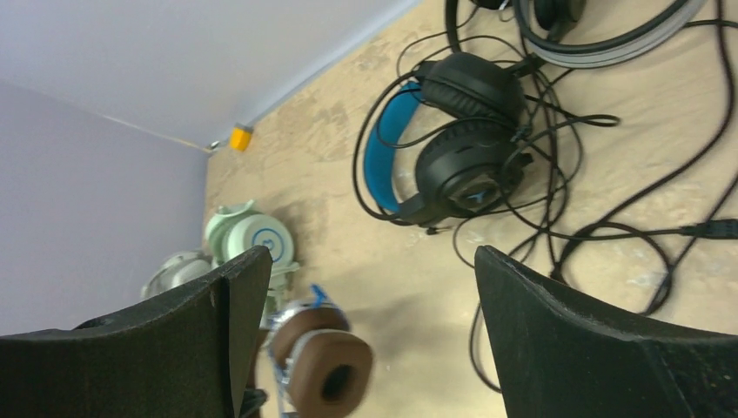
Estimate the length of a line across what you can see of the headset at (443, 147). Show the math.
True size: about 18.0 cm
Edges: (393, 221), (500, 67)
Apparent size = sqrt((500 - 393)^2 + (221 - 67)^2) = 188 px
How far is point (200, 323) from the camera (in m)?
0.090
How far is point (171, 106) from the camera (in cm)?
74.6
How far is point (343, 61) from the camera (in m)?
0.610
